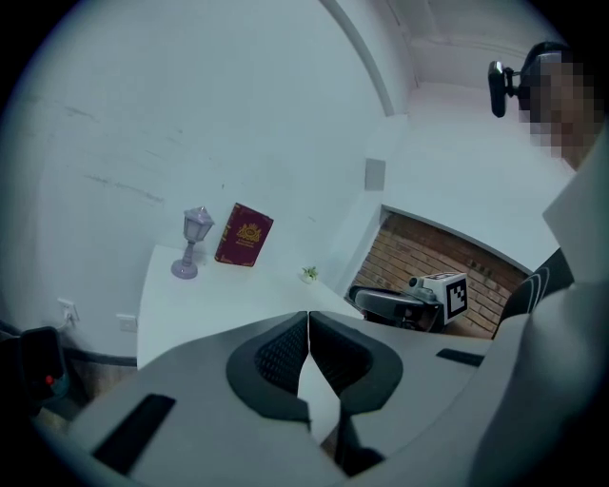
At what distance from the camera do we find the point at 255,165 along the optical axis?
0.460 metres

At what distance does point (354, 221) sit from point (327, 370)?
0.989 metres

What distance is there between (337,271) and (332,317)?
3.029 ft

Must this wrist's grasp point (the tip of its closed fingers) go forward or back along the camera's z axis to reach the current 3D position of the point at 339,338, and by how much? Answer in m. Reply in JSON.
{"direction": "back", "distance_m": 0.040}

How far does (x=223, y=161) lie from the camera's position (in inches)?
15.20

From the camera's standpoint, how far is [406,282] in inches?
33.48

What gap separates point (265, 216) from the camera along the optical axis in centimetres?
53.3

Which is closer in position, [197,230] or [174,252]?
[197,230]

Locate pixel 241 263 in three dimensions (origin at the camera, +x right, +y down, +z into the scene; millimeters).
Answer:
(-254, 88, 537)

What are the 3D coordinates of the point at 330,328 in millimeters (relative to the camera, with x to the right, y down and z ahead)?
(15, 52, 78)

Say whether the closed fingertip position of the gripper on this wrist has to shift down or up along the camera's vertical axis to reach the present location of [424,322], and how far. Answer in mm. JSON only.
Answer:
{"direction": "down", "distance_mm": 71}

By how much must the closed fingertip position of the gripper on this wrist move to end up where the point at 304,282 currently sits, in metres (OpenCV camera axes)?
(-0.011, 0.148, 0.592)

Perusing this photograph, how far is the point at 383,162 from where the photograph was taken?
780 mm

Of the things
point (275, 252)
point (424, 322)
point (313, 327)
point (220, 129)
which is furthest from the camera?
point (275, 252)

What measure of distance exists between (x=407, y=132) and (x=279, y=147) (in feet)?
3.650

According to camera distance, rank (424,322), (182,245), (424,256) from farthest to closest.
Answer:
(424,256), (182,245), (424,322)

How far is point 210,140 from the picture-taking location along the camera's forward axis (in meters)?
0.332

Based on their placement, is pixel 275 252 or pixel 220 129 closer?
pixel 220 129

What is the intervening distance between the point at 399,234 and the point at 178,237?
1252mm

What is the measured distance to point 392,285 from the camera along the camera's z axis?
0.903m

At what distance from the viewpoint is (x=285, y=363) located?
0.228ft

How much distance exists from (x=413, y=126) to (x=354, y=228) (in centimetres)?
105.5

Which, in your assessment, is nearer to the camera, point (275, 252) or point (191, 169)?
point (191, 169)

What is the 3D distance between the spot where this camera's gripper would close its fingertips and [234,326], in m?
0.266

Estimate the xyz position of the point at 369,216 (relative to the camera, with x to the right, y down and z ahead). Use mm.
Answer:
(441, -175, 933)

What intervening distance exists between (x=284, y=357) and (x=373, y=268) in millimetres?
1095

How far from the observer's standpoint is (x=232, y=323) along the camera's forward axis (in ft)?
0.903
